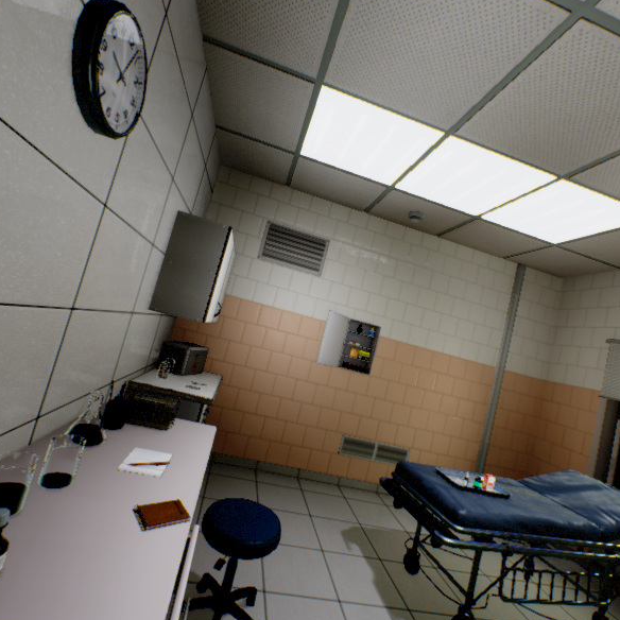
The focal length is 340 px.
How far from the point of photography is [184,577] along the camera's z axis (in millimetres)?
1008

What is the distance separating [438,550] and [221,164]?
4570 mm

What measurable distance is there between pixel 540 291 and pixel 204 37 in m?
4.84

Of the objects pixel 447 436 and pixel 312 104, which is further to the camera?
pixel 447 436

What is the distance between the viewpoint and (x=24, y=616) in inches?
28.7

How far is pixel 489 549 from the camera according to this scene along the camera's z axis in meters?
2.08

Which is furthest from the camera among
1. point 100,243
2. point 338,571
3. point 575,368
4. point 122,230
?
point 575,368

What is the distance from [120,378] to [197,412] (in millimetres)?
610

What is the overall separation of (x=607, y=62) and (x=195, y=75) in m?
2.34

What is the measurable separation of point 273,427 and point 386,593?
76.3 inches

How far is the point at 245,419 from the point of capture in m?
3.89

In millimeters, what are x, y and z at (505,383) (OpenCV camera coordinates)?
(2605, 985, 4541)

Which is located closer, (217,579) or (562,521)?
(217,579)

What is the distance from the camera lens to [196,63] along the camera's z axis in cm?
222

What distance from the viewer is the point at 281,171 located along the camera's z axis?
3.72 meters

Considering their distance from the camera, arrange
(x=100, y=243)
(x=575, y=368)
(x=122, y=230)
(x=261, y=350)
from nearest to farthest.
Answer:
(x=100, y=243), (x=122, y=230), (x=261, y=350), (x=575, y=368)

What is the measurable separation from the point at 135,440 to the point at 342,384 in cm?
270

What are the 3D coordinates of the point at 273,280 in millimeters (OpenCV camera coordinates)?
(-435, -343, 4009)

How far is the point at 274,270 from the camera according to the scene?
402cm

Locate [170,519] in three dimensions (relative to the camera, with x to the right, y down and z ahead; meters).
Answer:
(-0.48, 0.72, 1.16)

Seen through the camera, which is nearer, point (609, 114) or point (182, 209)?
point (609, 114)

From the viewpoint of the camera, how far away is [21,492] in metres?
1.03

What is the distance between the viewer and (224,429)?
3.84m
